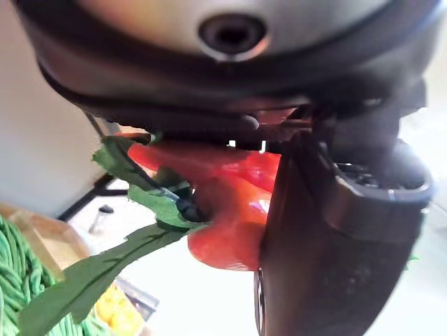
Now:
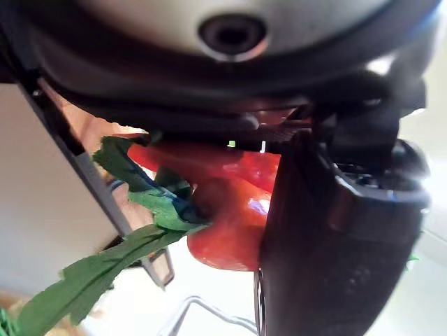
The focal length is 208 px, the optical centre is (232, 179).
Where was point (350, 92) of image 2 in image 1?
on the gripper
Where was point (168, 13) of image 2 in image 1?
moved
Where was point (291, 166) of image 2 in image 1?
on the gripper
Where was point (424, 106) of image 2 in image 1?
on the gripper
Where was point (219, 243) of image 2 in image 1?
moved
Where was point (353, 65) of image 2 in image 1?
on the gripper
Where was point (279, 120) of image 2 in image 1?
on the gripper
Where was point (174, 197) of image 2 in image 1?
moved
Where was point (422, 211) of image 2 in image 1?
on the gripper
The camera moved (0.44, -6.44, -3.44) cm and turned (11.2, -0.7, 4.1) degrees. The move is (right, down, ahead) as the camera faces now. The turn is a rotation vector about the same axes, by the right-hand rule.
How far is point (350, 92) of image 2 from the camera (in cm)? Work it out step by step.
Same point in image 1: it moves with the camera, so can't triangulate
Depth by eye ≈ 4.8 cm
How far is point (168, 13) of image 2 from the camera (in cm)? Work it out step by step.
Same point in image 1: it moved, so can't triangulate
Depth by eye ≈ 3.7 cm
